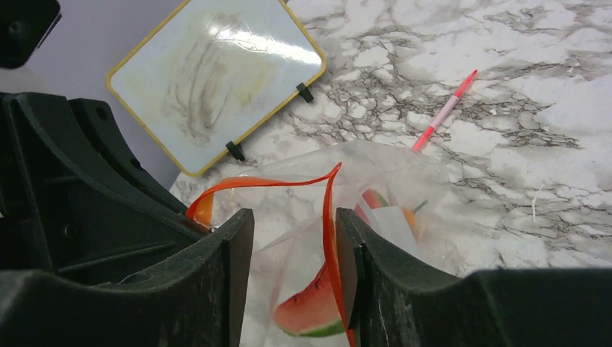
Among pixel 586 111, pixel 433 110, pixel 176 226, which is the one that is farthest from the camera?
pixel 433 110

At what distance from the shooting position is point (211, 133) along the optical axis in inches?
20.67

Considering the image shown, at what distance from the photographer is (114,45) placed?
0.51 meters

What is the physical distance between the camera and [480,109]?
1.241ft

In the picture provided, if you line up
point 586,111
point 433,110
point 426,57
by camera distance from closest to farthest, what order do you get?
1. point 586,111
2. point 433,110
3. point 426,57

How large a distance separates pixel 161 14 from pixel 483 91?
1.671 feet

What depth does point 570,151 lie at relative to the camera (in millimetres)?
315

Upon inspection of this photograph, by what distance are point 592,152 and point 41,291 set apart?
41.1 cm

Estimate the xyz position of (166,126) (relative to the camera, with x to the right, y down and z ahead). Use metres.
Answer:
(-0.225, -0.075, 0.523)

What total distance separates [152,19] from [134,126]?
0.589 feet

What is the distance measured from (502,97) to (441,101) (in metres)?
0.07

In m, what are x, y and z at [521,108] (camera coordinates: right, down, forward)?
(0.241, -0.073, 0.355)

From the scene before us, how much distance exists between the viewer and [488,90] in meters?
0.38

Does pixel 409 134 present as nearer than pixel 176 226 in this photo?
No

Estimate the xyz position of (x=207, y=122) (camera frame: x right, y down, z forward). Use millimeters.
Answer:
(-158, -82, 521)

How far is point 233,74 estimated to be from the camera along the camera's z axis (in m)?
0.50

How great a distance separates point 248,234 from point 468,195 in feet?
0.95

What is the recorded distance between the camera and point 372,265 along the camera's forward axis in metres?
0.08

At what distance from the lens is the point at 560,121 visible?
1.084ft

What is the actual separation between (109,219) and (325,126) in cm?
36.8

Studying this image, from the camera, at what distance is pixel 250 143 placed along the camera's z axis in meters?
0.54

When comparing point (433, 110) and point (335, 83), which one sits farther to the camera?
point (335, 83)

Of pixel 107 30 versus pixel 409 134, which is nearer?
pixel 409 134
